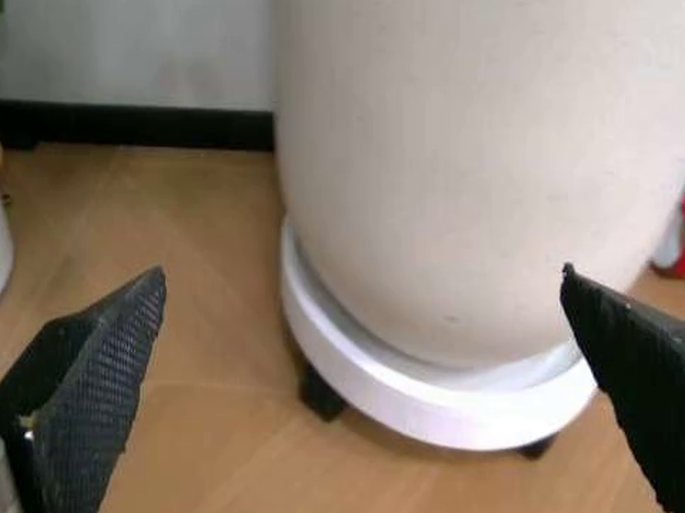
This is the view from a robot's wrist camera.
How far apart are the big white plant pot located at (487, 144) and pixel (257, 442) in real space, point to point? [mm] 337 millimetres.
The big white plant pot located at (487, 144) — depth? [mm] 305 millimetres.
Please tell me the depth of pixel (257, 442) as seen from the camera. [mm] 495 millimetres.
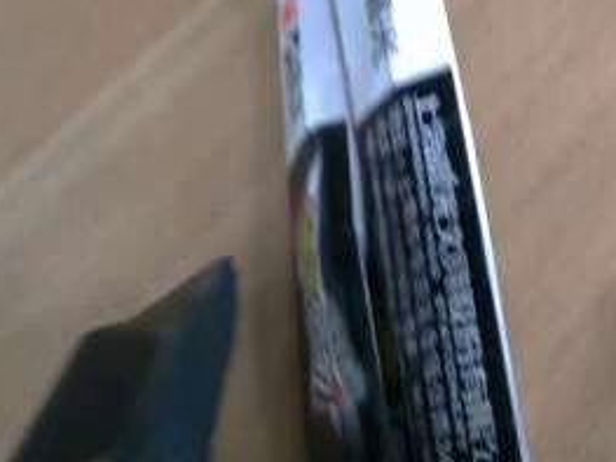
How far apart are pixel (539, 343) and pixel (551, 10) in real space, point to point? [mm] 68 millimetres.
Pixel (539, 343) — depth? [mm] 155 millimetres.
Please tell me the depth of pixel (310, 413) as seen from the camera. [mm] 151 millimetres.
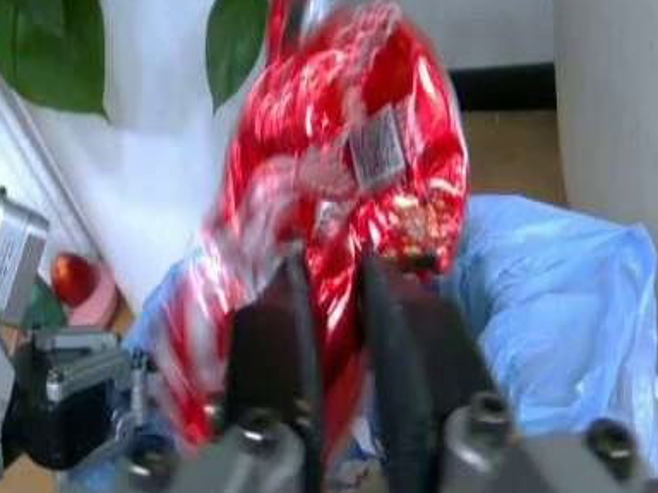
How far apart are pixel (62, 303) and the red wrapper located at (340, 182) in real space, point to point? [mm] 974 millimetres.
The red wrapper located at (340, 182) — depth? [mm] 154 millimetres.
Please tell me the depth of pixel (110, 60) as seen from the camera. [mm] 628 millimetres.
